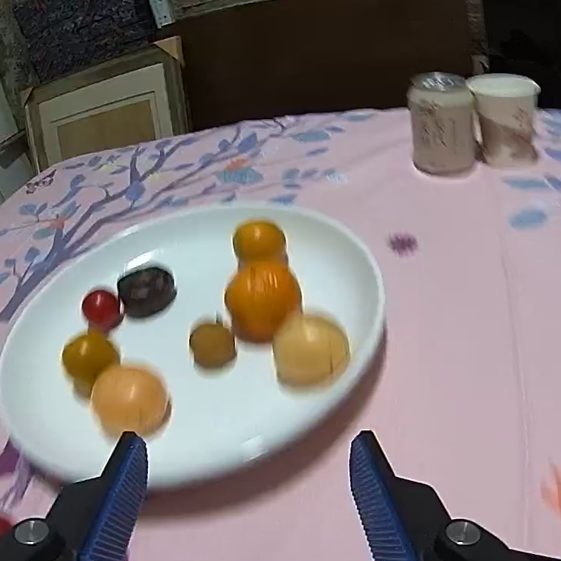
### Making a two-panel strip of the red tomato at column 101, row 309 and the paper cup arranged as they are in the photo, which panel goes on the right, the red tomato at column 101, row 309 or the paper cup?
the paper cup

### If someone meant to list the paper cup and the red tomato at column 101, row 309 from left to right but mistakenly went right to left, which would they name first, the paper cup or the red tomato at column 101, row 309?
the paper cup

### If a gradient fades the image to black at its top edge, which of the paper cup or the red tomato at column 101, row 309 would be dimmed more?
the paper cup

### If the robot kept only the right half of the image, would the dark plum still be visible?
no

